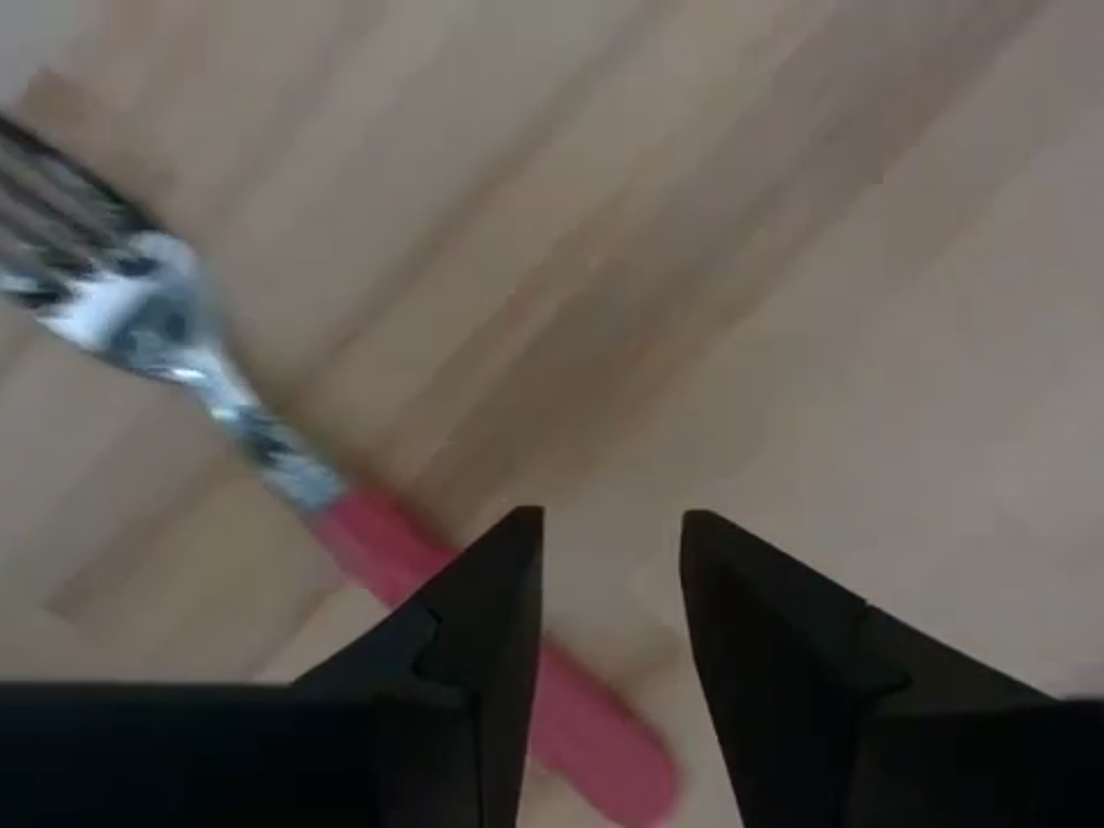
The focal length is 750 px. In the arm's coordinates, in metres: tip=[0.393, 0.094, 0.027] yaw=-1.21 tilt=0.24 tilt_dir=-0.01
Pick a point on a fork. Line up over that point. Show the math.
Fork: at (70, 249)
Where the gripper would land: (593, 496)
Offset right in the picture ≈ -0.091 m
Offset up in the picture ≈ 0.046 m
Picture right, in the arm's axes = (cos(yaw), sin(yaw)) = (cos(-1.21), sin(-1.21)) = (0.353, -0.936)
Picture up, in the arm's axes = (-sin(yaw), cos(yaw)) = (0.936, 0.353)
Move = offset right * picture right + offset up * picture up = -0.091 * (0.353, -0.936) + 0.046 * (0.936, 0.353) = (0.011, 0.101) m
New position = tip + move = (0.393, 0.094) + (0.011, 0.101) = (0.404, 0.195) m
Distance to move = sqrt(0.011^2 + 0.101^2) = 0.102 m
Lined up before the move (within 0.02 m)? 0.102 >= 0.02, so no
